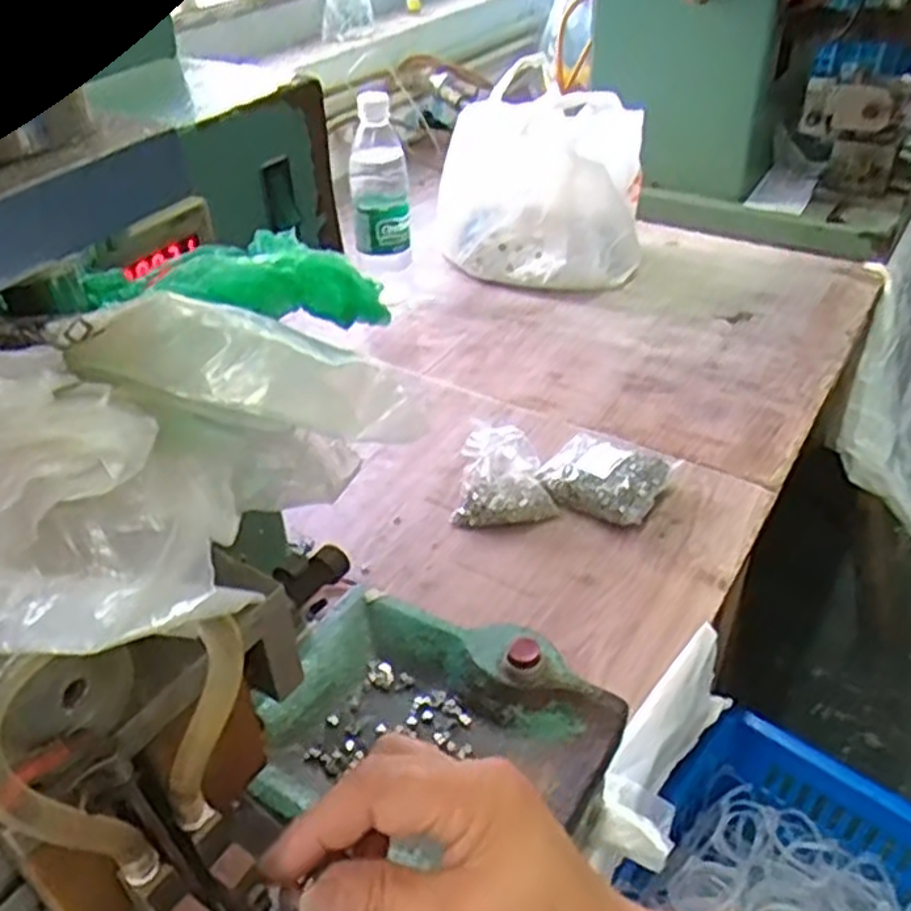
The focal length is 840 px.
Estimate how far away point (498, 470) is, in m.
0.649
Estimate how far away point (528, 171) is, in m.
0.884
